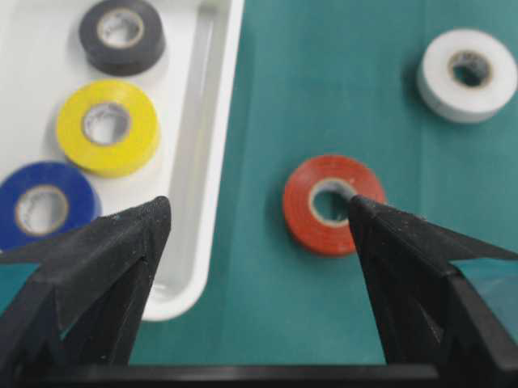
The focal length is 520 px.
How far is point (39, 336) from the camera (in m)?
0.09
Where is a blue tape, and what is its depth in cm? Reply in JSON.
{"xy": [60, 175], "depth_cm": 37.1}
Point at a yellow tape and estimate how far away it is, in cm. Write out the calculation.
Pixel: (116, 159)
Edge pixels: (74, 93), (144, 164)
Apparent size = √((144 - 74)² + (164 - 93)²) = 100 px
Real size ≈ 7.6 cm
Distance from the camera = focal length × real size / apparent size = 520 × 7.6 / 100 = 39.5 cm
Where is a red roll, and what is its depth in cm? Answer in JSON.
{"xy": [328, 173], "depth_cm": 37.9}
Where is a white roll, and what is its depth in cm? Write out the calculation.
Pixel: (466, 74)
Edge pixels: (446, 118), (488, 34)
Apparent size = √((488 - 446)² + (118 - 34)²) = 94 px
Real size ≈ 8.0 cm
Distance from the camera = focal length × real size / apparent size = 520 × 8.0 / 94 = 44.3 cm
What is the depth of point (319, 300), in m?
0.37
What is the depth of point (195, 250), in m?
0.34
